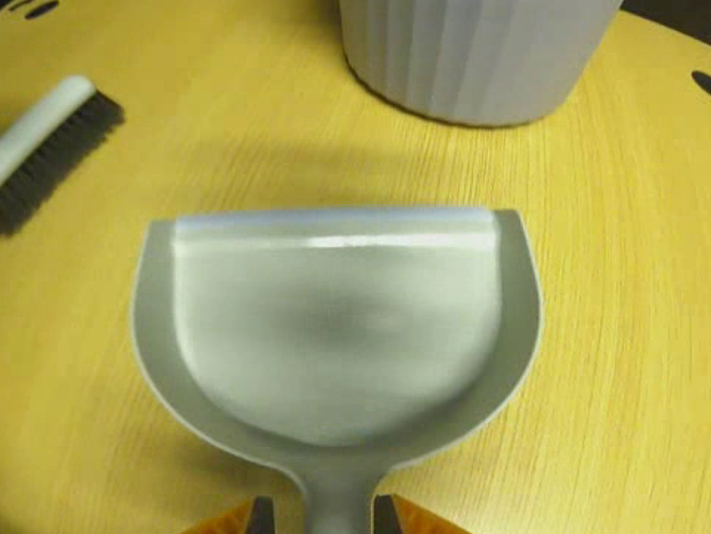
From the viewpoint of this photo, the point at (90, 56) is 35.1 cm away.
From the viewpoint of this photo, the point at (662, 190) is 27.4 cm away.
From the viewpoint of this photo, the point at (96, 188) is 27.3 cm away.
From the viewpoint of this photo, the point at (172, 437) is 19.9 cm away.
